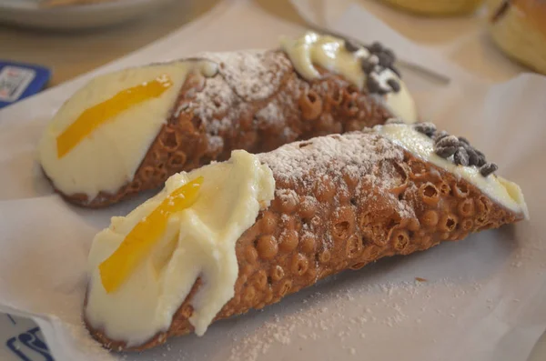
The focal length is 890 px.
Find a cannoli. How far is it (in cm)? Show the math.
Location: (284, 228)
Endpoints: (87, 290), (491, 163)
Apparent size = sqrt((491 - 87)^2 + (290 - 163)^2) = 423 px
Actual size ≈ 12.5 cm
Distance from the camera = focal length * actual size / apparent size = 890 * 12.5 / 423 = 26.3 cm
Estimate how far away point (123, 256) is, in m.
0.253
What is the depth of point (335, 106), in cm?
33.4
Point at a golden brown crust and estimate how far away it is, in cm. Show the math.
Location: (342, 230)
Endpoints: (87, 325), (473, 186)
Apparent size = sqrt((473 - 87)^2 + (325 - 186)^2) = 410 px
Actual size ≈ 12.6 cm
Distance from the camera = focal length * actual size / apparent size = 890 * 12.6 / 410 = 27.4 cm
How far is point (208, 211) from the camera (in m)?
0.257
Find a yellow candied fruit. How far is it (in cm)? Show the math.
Location: (146, 236)
Endpoints: (102, 284), (199, 176)
Apparent size = sqrt((199 - 102)^2 + (284 - 176)^2) = 145 px
Actual size ≈ 4.1 cm
Distance from the camera = focal length * actual size / apparent size = 890 * 4.1 / 145 = 25.2 cm
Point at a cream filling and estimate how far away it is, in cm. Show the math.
Location: (182, 252)
Endpoints: (106, 334), (264, 165)
Apparent size = sqrt((264 - 106)^2 + (334 - 165)^2) = 231 px
Actual size ≈ 6.5 cm
Distance from the camera = focal length * actual size / apparent size = 890 * 6.5 / 231 = 25.0 cm
